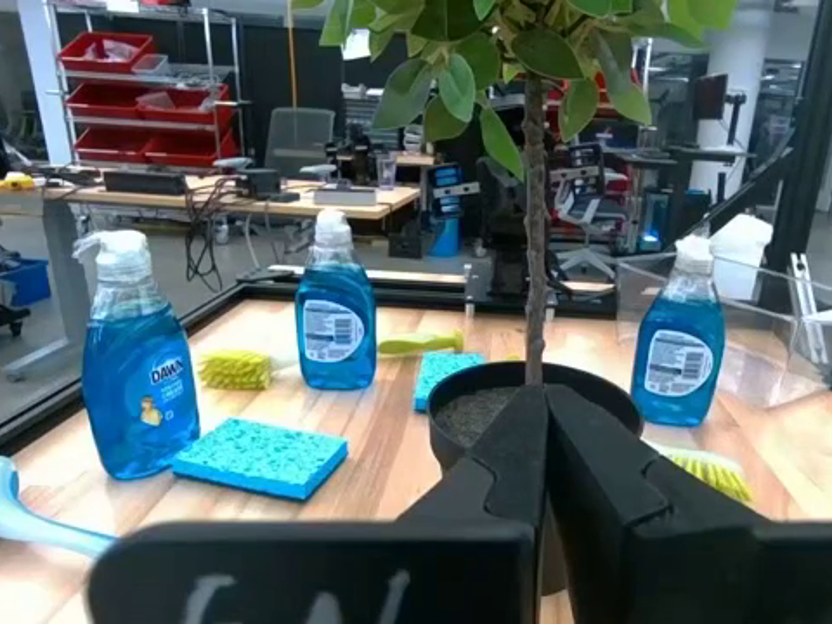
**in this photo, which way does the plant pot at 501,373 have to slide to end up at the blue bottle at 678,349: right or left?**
Right

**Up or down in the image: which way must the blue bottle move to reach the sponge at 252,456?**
Down

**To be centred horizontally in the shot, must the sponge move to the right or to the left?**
Right

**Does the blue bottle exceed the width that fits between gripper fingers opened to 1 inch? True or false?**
True

